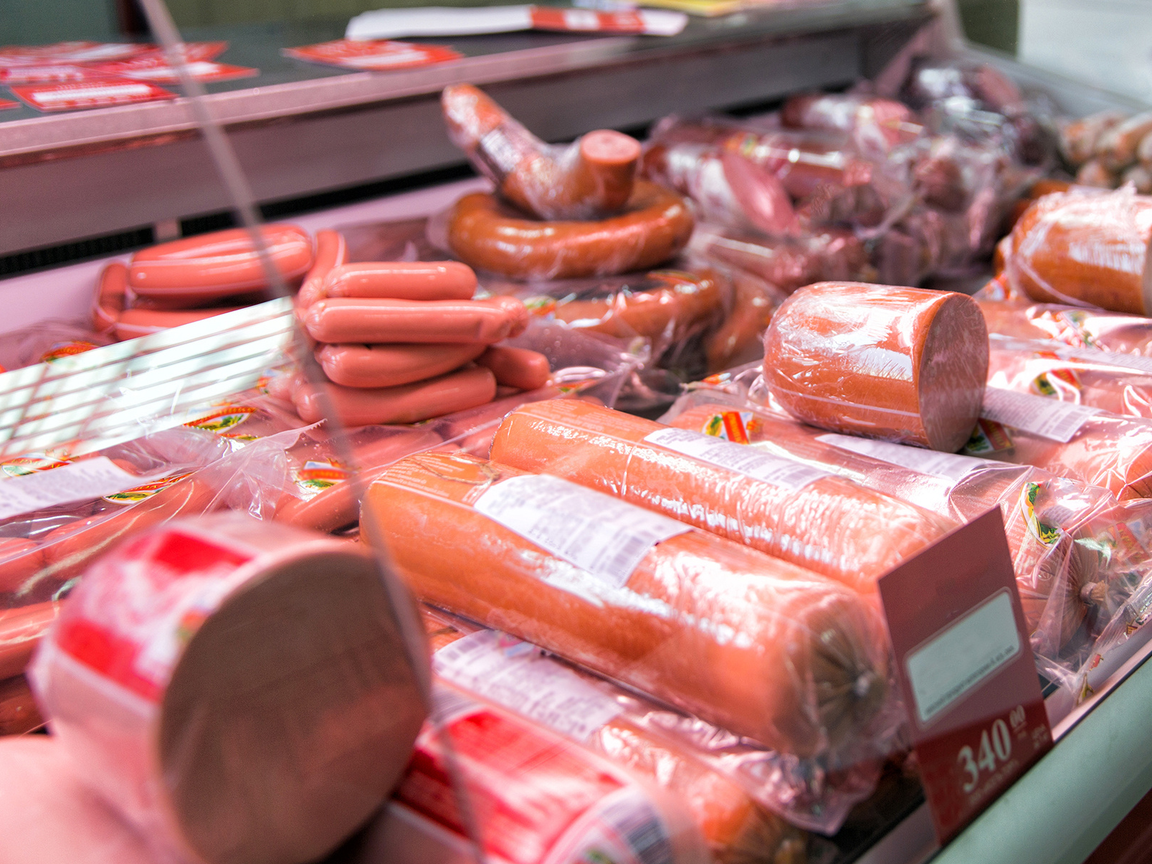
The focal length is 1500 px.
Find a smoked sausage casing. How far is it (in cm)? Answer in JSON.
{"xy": [643, 604], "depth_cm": 60.9}
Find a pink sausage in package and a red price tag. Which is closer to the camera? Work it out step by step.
Pink sausage in package: pixel (236, 690), depth ≈ 48.3 cm
Red price tag: pixel (965, 669), depth ≈ 60.9 cm
Depths: 48.3 < 60.9
Answer: pink sausage in package
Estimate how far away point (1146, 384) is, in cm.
89.4
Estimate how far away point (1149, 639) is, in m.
0.764
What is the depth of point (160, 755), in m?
0.468
